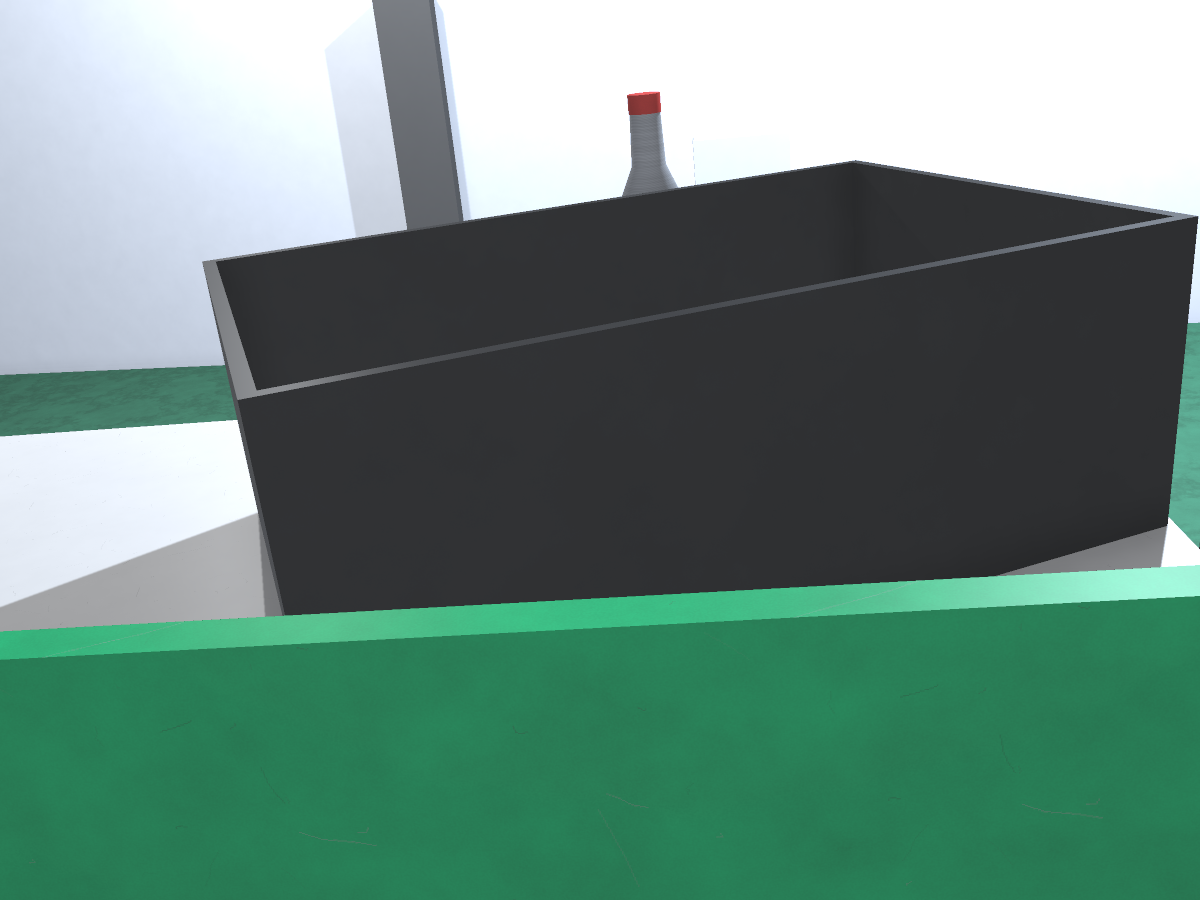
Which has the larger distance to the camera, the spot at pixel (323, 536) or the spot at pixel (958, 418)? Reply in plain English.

The spot at pixel (958, 418) is deeper.

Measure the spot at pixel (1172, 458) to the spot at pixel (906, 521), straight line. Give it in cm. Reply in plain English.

I get 21.7 cm.

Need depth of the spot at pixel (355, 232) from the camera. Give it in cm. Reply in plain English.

The depth is 345.2 cm.

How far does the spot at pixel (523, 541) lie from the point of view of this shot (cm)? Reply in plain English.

63.3 cm or so.

